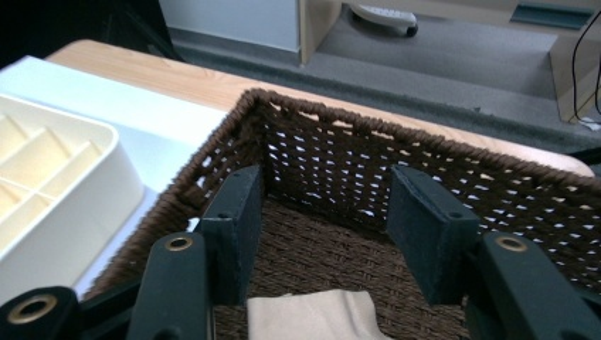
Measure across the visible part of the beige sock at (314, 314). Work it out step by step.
True size ≈ 8.9 cm
Opposite edges: (247, 314), (374, 314)
Apparent size = 374 - 247 = 127 px
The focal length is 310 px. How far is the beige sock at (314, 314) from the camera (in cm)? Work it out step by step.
Distance = focal length × true size / apparent size = 310 × 8.9 / 127 = 21.7 cm
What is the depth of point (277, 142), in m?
0.24
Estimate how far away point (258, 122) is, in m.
0.23
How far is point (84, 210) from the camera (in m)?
0.24
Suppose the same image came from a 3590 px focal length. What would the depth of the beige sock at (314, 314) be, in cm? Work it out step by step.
Distance = focal length × true size / apparent size = 3590 × 8.9 / 127 = 251.6 cm
